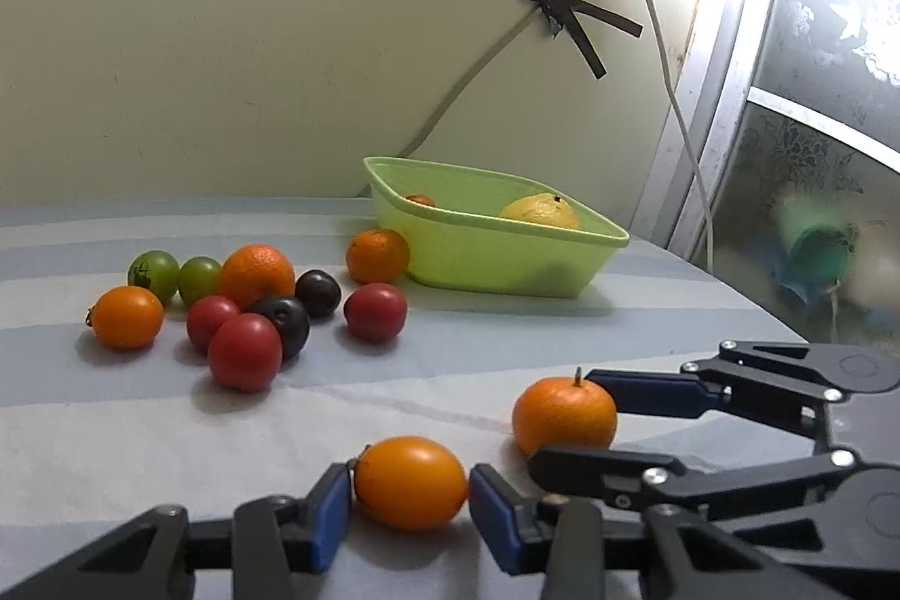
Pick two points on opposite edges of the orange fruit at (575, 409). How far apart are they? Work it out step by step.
True size ≈ 4.0 cm
Opposite edges: (512, 417), (615, 404)
Apparent size = √((615 - 512)² + (417 - 404)²) = 104 px
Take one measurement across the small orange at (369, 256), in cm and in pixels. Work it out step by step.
True size ≈ 3.8 cm
Opposite edges: (345, 258), (409, 254)
Apparent size = √((409 - 345)² + (258 - 254)²) = 64 px
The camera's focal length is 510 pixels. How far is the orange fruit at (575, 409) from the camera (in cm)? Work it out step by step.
Distance from the camera = focal length × true size / apparent size = 510 × 4.0 / 104 = 19.6 cm
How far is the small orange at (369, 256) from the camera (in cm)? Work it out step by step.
Distance from the camera = focal length × true size / apparent size = 510 × 3.8 / 64 = 30.3 cm
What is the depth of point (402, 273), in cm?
32.7
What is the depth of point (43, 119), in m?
0.32
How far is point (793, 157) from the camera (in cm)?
49.5
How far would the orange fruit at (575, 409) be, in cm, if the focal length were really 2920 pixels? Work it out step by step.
Distance from the camera = focal length × true size / apparent size = 2920 × 4.0 / 104 = 112.3 cm
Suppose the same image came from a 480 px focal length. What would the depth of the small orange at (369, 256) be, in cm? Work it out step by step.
Distance from the camera = focal length × true size / apparent size = 480 × 3.8 / 64 = 28.5 cm
